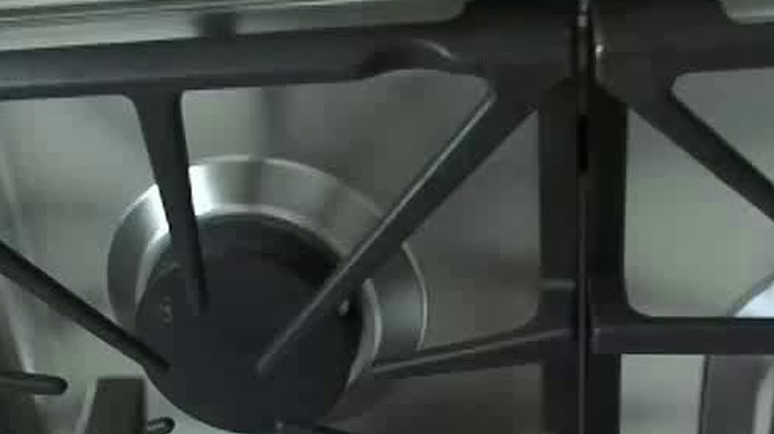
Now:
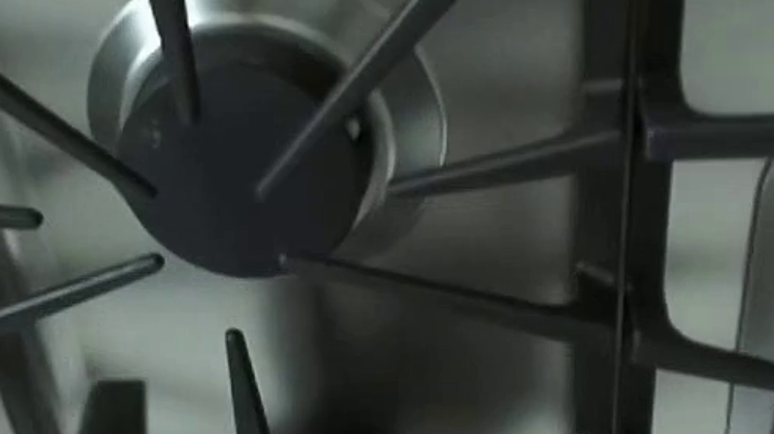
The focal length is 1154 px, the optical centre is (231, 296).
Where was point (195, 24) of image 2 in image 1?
[202, 214]
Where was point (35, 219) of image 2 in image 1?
[60, 386]
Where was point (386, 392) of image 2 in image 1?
out of view
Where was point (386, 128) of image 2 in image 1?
[373, 304]
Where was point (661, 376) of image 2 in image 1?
out of view
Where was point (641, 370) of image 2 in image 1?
out of view
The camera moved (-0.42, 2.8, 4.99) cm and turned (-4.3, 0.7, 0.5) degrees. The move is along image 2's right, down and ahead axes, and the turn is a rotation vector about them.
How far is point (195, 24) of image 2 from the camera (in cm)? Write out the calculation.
In image 1: (202, 214)
Lens distortion: small
With the camera's turn undone = (202, 214) rotated by (4.3, -0.7, -0.5) degrees = (186, 127)
Parallax in y = 127 − 24 = 103 px
Pixels from centre = 127 − 296 = -169 px
Depth = (focal length × move down − pixels from centre × move ahead) / parallax = (1154 × 2.8 − (-169) × 4.99) / 103 = (3231.2 − (-843.31)) / 103 = 4074.51 / 103 = 39.6 cm
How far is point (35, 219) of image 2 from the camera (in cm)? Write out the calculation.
In image 1: (60, 386)
Lens distortion: small
With the camera's turn undone = (60, 386) rotated by (4.3, -0.7, -0.5) degrees = (47, 301)
Parallax in y = 301 − 219 = 82 px
Pixels from centre = 301 − 296 = 5 px
Depth = (focal length × move down − pixels from centre × move ahead) / parallax = (1154 × 2.8 − 5 × 4.99) / 82 = (3231.2 − 24.95) / 82 = 3206.25 / 82 = 39.1 cm
